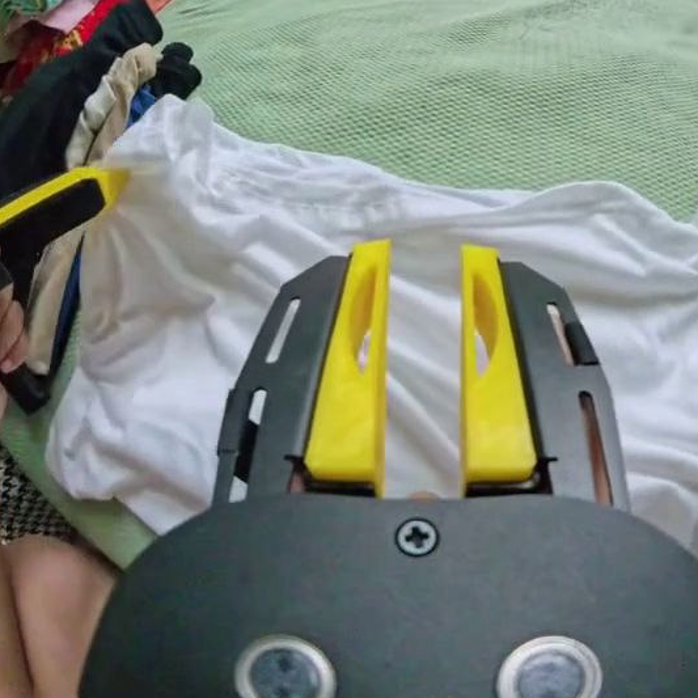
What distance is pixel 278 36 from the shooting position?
14.33 inches

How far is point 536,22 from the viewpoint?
0.283 meters

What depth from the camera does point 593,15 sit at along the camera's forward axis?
0.273 m

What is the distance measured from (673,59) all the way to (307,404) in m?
0.538

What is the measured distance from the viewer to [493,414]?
70mm

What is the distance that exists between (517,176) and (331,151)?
160 millimetres

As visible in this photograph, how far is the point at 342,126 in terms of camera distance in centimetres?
28.8

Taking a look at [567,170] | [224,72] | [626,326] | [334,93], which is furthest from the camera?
[224,72]

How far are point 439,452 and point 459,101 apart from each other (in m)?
0.290

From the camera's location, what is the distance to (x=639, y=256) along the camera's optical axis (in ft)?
0.611

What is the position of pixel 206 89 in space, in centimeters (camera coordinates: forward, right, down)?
(35.5, -18.9, -29.0)

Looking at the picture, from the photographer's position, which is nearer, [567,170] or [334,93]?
[567,170]

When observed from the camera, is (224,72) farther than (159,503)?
Yes

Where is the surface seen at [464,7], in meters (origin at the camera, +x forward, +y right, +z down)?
(0.316, 0.129, -0.434)

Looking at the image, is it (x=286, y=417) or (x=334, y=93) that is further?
(x=334, y=93)

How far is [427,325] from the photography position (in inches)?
8.65

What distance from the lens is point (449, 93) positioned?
27.0cm

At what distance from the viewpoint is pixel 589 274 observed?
19.8 centimetres

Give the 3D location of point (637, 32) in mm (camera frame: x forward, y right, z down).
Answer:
(247, 362, -398)

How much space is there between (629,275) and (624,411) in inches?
3.63

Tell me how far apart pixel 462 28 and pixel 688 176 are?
0.307m

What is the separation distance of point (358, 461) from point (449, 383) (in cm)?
15.2

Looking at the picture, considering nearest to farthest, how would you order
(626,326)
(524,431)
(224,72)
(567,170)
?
(524,431)
(626,326)
(567,170)
(224,72)
